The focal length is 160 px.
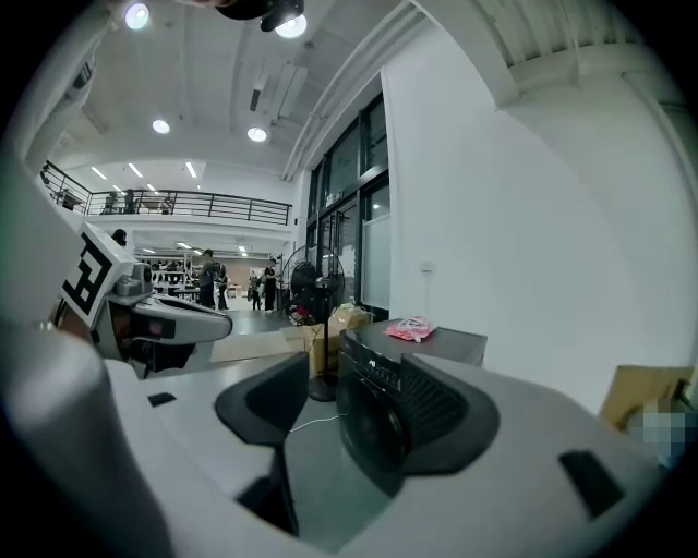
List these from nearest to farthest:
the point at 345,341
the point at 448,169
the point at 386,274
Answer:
the point at 345,341 → the point at 448,169 → the point at 386,274

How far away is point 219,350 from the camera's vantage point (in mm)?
1921

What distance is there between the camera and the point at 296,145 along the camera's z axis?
11.465 ft

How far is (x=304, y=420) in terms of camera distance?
98.3 cm

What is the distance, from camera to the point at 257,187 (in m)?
4.382

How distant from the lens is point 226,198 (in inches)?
154.88

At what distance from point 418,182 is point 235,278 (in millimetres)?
5989

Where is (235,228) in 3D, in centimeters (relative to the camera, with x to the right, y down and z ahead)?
(-357.6, -144.3, 423.4)

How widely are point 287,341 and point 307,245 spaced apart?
2698mm

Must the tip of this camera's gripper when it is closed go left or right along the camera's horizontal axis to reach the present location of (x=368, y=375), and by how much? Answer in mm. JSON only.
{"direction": "right", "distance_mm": 65}

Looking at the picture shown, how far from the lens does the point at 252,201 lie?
4.352 m

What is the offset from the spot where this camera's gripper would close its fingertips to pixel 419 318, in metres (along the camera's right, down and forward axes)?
(0.357, 0.175, 0.725)

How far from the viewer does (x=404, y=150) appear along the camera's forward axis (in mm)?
1369

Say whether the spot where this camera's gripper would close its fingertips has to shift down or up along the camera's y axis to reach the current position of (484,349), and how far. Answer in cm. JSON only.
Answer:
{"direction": "down", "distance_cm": 30.0}

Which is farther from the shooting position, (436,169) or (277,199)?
(277,199)

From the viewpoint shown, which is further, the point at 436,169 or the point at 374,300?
the point at 374,300

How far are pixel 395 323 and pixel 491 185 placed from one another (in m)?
1.091

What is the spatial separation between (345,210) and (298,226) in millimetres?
2070

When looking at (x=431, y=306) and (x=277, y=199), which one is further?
(x=277, y=199)

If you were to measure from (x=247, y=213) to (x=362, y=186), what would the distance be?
3948 mm

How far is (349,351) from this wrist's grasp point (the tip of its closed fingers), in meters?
0.705

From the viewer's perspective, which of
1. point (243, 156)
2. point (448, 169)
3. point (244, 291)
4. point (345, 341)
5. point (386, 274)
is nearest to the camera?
point (345, 341)

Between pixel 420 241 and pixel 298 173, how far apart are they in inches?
200.51

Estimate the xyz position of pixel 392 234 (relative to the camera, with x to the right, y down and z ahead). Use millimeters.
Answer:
(368, -398, 1536)

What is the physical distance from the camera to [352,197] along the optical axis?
8.861 ft

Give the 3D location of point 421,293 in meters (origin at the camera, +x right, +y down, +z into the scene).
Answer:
(0.545, 0.142, 1.266)

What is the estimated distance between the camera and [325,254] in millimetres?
3549
